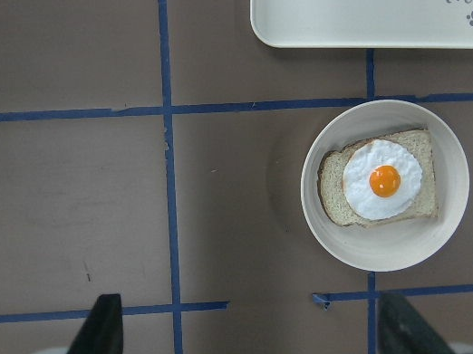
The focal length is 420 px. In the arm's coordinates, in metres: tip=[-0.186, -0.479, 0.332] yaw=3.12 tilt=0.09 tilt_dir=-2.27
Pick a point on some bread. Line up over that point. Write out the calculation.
Bread: pixel (415, 140)
Where the gripper would land: (210, 190)
Offset right in the image ~ 0.237 m
Offset up in the image ~ 0.055 m
Image right, in the arm's axes = (cos(yaw), sin(yaw)) = (cos(3.12), sin(3.12)) = (-1.000, 0.022)
Image up, in the arm's axes = (-sin(yaw), cos(yaw)) = (-0.022, -1.000)
Move = offset right * image right + offset up * image up = 0.237 * (-1.000, 0.022) + 0.055 * (-0.022, -1.000) = (-0.238, -0.050) m
Goal = tip + move = (-0.186, -0.479) + (-0.238, -0.050) = (-0.424, -0.529) m
Length of the move = sqrt((-0.238)**2 + (-0.050)**2) = 0.243 m
Lined up before moving (within 0.02 m)? 0.243 >= 0.02, so no
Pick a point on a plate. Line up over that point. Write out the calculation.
Plate: pixel (393, 246)
Where the gripper would land: (210, 190)
Offset right in the image ~ 0.219 m
Offset up in the image ~ -0.072 m
Image right, in the arm's axes = (cos(yaw), sin(yaw)) = (cos(3.12), sin(3.12)) = (-1.000, 0.022)
Image up, in the arm's axes = (-sin(yaw), cos(yaw)) = (-0.022, -1.000)
Move = offset right * image right + offset up * image up = 0.219 * (-1.000, 0.022) + (-0.072) * (-0.022, -1.000) = (-0.217, 0.077) m
Goal = tip + move = (-0.186, -0.479) + (-0.217, 0.077) = (-0.403, -0.402) m
Length of the move = sqrt((-0.217)**2 + 0.077**2) = 0.230 m
Lined up before moving (within 0.02 m)? 0.230 >= 0.02, so no
